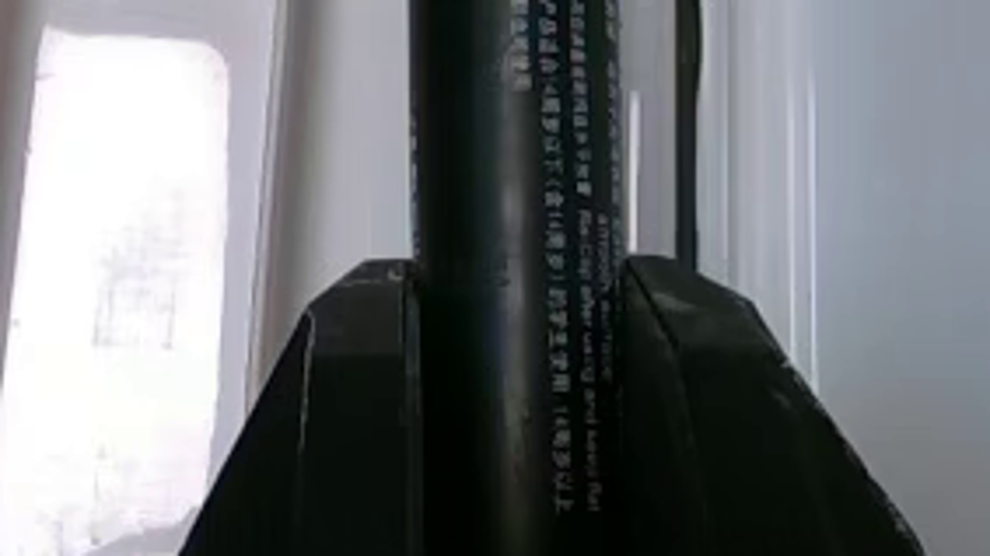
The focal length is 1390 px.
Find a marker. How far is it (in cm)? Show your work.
Pixel: (515, 19)
Edges: (418, 233), (624, 227)
Span in pixels = √((624 − 418)² + (233 − 227)²) = 206 px
Physical span ≈ 1.7 cm
Depth = focal length × physical span / span in pixels = 1390 × 1.7 / 206 = 11.5 cm
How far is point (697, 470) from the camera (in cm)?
9.0
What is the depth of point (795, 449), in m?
0.092
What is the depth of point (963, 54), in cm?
13.4
